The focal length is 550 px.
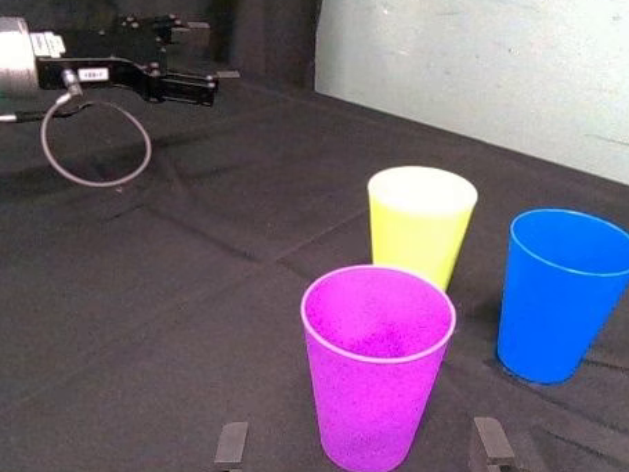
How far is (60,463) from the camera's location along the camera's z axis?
25.1 centimetres

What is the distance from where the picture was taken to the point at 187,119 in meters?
0.66

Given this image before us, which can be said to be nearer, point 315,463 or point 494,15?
point 315,463

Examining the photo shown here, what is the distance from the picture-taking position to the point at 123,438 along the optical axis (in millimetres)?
262

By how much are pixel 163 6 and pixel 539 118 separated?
623 mm

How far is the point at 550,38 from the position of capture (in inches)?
30.71

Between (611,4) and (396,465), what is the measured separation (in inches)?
28.00

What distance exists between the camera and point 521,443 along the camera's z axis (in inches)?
10.27

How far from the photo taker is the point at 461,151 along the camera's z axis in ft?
1.94

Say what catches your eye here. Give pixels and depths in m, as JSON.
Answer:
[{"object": "yellow-green cup", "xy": [423, 224], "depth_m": 0.296}, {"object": "purple cup", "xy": [375, 364], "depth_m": 0.195}]

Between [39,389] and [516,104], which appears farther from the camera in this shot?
[516,104]

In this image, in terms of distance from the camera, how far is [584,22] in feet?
2.44

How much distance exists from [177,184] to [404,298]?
0.32 metres

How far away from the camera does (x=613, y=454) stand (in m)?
0.26

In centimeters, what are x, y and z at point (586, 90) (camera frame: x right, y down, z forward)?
(38.4, -20.5, 76.6)

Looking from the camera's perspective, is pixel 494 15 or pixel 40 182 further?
pixel 494 15

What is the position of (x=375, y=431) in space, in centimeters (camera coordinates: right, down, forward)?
(2.5, 8.1, 22.1)

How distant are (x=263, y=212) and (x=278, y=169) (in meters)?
0.09
